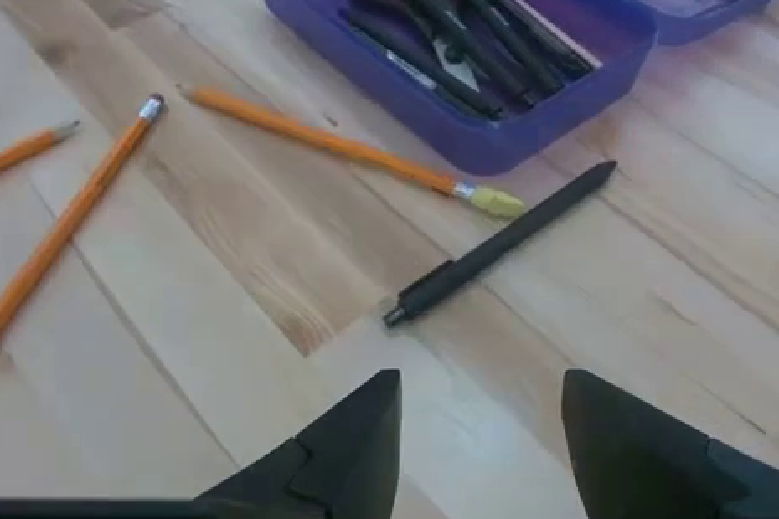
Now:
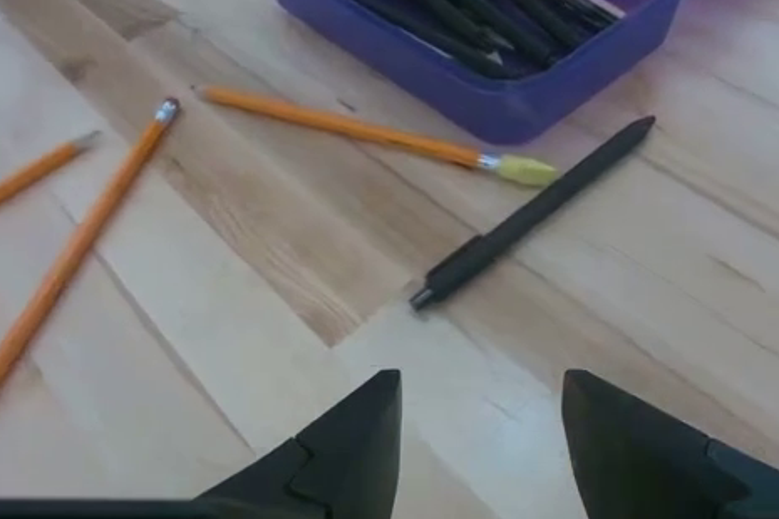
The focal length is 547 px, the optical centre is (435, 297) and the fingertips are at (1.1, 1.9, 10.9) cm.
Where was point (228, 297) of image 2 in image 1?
[207, 300]
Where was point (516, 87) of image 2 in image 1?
[495, 126]
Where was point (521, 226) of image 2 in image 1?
[490, 254]
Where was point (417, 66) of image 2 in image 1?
[402, 92]
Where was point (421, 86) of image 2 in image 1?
[403, 109]
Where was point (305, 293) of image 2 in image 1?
[282, 303]
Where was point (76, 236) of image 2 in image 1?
[53, 228]
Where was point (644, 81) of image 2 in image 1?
[609, 125]
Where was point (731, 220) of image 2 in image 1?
[675, 263]
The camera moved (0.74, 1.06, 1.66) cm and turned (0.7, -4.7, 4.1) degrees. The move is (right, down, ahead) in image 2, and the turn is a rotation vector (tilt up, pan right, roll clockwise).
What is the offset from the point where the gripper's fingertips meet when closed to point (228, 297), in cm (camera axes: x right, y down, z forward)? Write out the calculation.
Same point in image 1: (207, 300)
Lens distortion: small
With the camera's turn undone = (207, 300) rotated by (-0.7, 4.7, -4.1) degrees = (259, 321)
Parallax in x = 259 - 228 = 31 px
Pixels from centre = 259 - 435 = -176 px
Depth = (focal length · move right - pixels from centre · move ahead) / parallax = (547 · 0.74 - (-176) · 1.66) / 31 = (404.78 - (-292.16)) / 31 = 696.94 / 31 = 22.5 cm
Right of the camera = (x - centre x) · depth / focal length = (228 - 435) · 22.5 / 547 = -8.5 cm
Down from the camera = (y - centre y) · depth / focal length = (297 - 297) · 22.5 / 547 = 0.0 cm
Offset = (right, down, depth) - fingertips = (-8.5, 0.0, 22.5) - (1.1, 1.9, 10.9) = (-9.6, -1.9, 11.6) cm
Would the fingertips close on that exact spot? no
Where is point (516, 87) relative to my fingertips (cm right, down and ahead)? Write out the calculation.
Same point in image 1: (495, 126)
Lens distortion: small
With the camera's turn undone = (495, 126) rotated by (-0.7, 4.7, -4.1) degrees = (528, 126)
Parallax in y = 126 - 87 = 39 px
Pixels from centre = 126 - 297 = -171 px
Depth = (focal length · move down - pixels from centre · move ahead) / parallax = (547 · 1.06 - (-171) · 1.66) / 39 = (579.82 - (-283.86)) / 39 = 863.68 / 39 = 22.1 cm
Right of the camera = (x - centre x) · depth / focal length = (516 - 435) · 22.1 / 547 = 3.3 cm
Down from the camera = (y - centre y) · depth / focal length = (87 - 297) · 22.1 / 547 = -8.5 cm
Offset = (right, down, depth) - fingertips = (3.3, -8.5, 22.1) - (1.1, 1.9, 10.9) = (2.2, -10.4, 11.2) cm
Would the fingertips close on that exact spot? no
